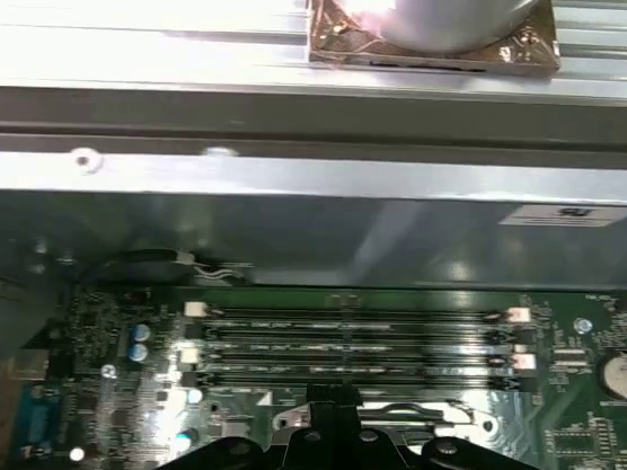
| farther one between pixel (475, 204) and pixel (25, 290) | pixel (25, 290) |
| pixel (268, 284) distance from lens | 225 millimeters |
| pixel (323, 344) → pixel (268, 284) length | 40 millimeters |
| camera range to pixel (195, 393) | 200 millimeters |
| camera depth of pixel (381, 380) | 211 millimeters |
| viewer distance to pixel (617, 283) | 210 millimeters |
